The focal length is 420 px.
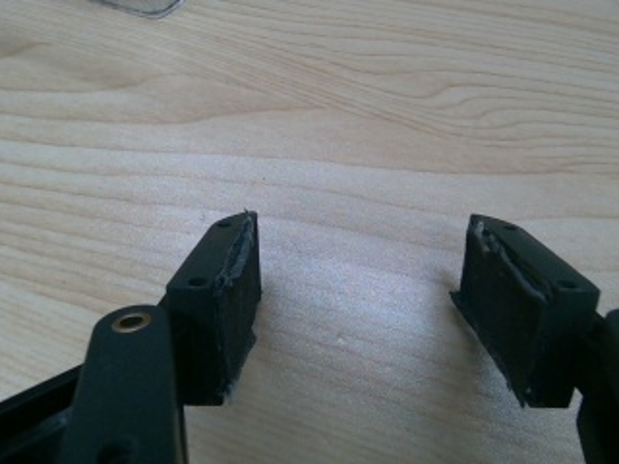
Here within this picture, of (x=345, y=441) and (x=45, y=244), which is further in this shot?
(x=45, y=244)

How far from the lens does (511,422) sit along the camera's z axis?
93 mm

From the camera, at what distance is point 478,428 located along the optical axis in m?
0.093

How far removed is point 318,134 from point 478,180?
0.171ft

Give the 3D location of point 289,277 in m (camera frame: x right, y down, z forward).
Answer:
(-0.005, 0.012, 0.112)

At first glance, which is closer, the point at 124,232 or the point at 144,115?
the point at 124,232

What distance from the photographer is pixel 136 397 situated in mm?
53

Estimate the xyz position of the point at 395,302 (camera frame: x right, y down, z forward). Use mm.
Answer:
(22, 18, 108)

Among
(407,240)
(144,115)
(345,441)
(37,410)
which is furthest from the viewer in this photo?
(144,115)

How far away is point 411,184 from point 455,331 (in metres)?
0.045

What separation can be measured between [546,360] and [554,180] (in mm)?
76

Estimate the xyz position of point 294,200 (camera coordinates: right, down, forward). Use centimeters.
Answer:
(-0.4, -0.9, 12.4)

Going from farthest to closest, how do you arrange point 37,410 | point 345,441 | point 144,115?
1. point 144,115
2. point 345,441
3. point 37,410

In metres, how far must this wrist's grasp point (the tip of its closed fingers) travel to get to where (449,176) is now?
0.040

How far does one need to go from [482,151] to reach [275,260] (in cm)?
7.4

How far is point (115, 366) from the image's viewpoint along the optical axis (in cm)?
5.7

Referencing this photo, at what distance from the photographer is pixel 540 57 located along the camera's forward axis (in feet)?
0.498

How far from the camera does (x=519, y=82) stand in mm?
146

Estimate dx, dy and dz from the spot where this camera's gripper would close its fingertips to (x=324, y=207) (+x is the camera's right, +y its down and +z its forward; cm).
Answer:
(-1.0, -1.3, 1.0)

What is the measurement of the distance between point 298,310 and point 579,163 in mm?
99

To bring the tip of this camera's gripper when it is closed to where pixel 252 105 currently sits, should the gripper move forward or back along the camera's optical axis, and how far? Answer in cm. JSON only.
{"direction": "forward", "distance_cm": 3.1}

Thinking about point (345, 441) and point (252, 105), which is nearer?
point (345, 441)

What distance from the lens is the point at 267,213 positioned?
4.79 inches

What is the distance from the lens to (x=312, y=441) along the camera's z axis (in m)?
0.093

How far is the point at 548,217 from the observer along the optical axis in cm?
11.9

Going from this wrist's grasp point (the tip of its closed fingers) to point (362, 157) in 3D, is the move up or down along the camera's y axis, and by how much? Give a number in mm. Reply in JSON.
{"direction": "up", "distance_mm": 30}
